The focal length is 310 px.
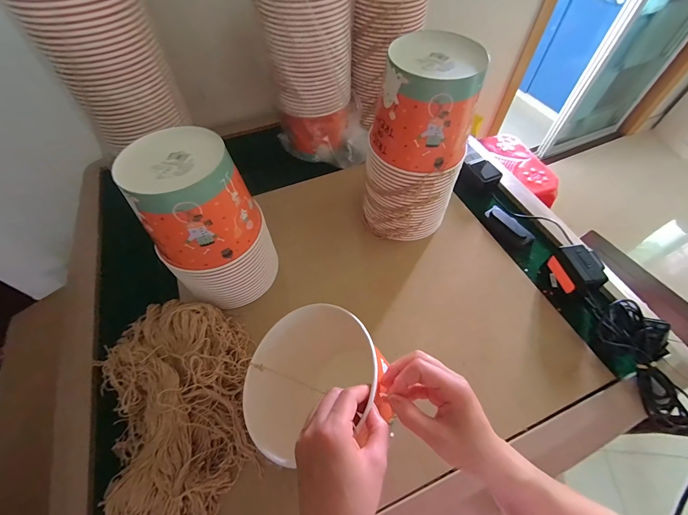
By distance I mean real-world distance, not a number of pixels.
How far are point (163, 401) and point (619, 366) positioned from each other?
0.660 metres

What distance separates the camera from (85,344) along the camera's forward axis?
0.493 meters

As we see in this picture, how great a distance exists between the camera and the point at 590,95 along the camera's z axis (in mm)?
1628

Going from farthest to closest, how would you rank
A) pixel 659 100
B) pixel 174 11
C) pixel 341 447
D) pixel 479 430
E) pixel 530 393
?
pixel 659 100 > pixel 174 11 > pixel 530 393 > pixel 479 430 > pixel 341 447

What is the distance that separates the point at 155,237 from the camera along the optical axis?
393 millimetres

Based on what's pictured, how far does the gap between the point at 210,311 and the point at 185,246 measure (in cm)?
12.3

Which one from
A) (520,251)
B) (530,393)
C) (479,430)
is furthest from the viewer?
(520,251)

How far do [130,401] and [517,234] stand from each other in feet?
2.284

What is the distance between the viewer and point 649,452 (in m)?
1.083

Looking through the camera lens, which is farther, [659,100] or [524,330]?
[659,100]

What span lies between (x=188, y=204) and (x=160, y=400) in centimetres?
25.7

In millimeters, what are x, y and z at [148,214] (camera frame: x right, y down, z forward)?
(-231, -51, 362)

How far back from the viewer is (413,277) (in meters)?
0.551

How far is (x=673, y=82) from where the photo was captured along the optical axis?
72.77 inches

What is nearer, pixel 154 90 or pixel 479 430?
pixel 479 430

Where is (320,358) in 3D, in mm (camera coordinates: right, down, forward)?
(-31, 136, 413)

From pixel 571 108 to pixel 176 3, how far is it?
6.385ft

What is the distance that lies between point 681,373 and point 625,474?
102.2 cm

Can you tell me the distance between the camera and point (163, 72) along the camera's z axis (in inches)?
20.00

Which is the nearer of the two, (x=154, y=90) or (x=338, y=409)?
(x=338, y=409)

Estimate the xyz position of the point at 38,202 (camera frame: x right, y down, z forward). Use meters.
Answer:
(-0.924, -0.166, 0.927)

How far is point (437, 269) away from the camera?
0.569 metres

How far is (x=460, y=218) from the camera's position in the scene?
641 millimetres
